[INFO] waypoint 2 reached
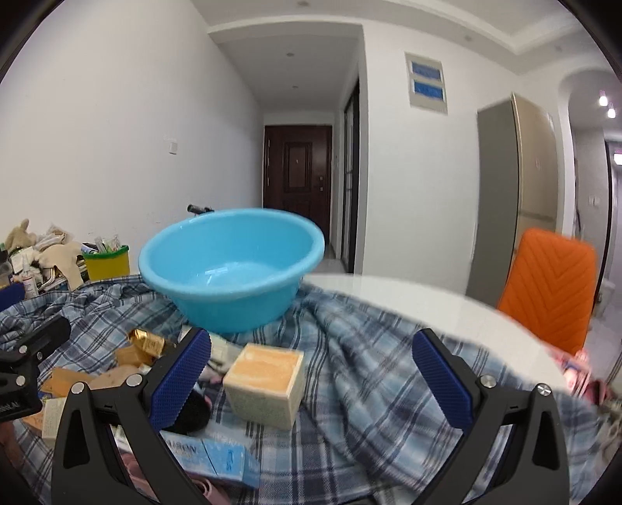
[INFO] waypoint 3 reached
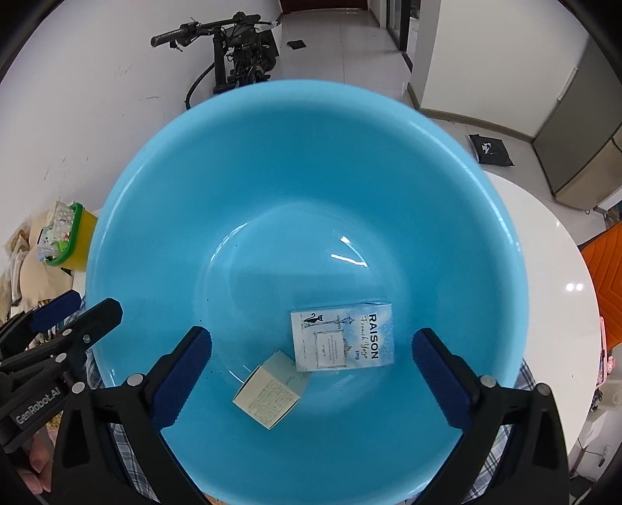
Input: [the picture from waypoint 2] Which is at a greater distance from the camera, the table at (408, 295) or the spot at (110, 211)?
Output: spot at (110, 211)
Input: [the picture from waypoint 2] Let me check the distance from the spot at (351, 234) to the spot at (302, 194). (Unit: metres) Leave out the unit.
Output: 1.74
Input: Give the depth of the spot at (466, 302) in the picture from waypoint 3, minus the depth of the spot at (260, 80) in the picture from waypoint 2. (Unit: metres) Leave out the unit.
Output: -2.26
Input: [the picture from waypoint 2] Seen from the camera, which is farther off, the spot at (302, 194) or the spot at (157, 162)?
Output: spot at (302, 194)
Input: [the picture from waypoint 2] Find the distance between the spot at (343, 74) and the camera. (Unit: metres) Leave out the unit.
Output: 2.18
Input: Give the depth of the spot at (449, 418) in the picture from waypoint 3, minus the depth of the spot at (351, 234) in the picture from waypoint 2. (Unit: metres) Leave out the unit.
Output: -2.71
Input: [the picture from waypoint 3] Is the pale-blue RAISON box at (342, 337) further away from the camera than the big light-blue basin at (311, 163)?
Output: yes
